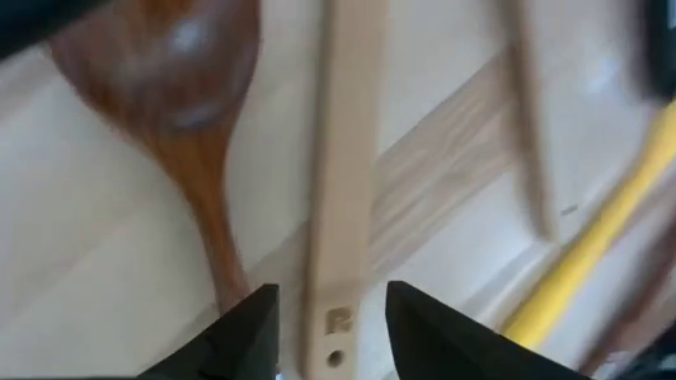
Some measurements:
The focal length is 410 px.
Prompt: Looking at this photo directly, which side of the picture is the dark wooden spoon at pixel (188, 112) on, right or left?
1: left 2: right
Response: 1

Prompt: Would nudging the camera leftward bring the dark wooden spoon at pixel (188, 112) closer to the middle of the view?
1: yes 2: no
Response: 1

Prompt: If someone pokes the right side of the yellow silicone spoon at pixel (601, 226) from the camera's perspective, does it slide farther or closer with respect to the wooden slotted turner at pixel (337, 215)?
1: closer 2: farther
Response: 1

Prompt: Suppose the picture is rotated 360 degrees. Which side of the gripper would the yellow silicone spoon at pixel (601, 226) then be on, right or left?
1: left 2: right
Response: 2

